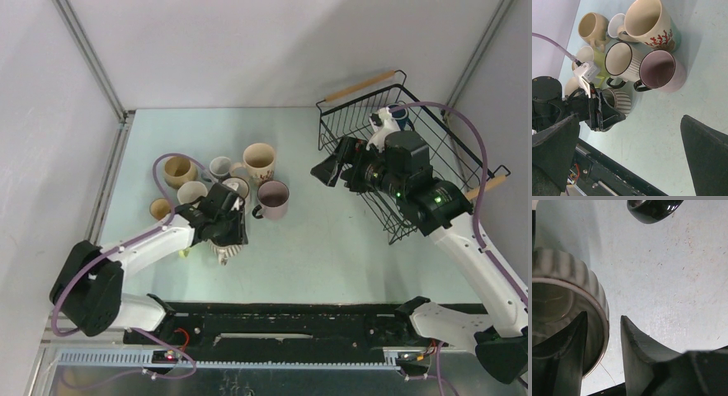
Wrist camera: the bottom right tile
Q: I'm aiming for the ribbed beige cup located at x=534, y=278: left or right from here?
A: left
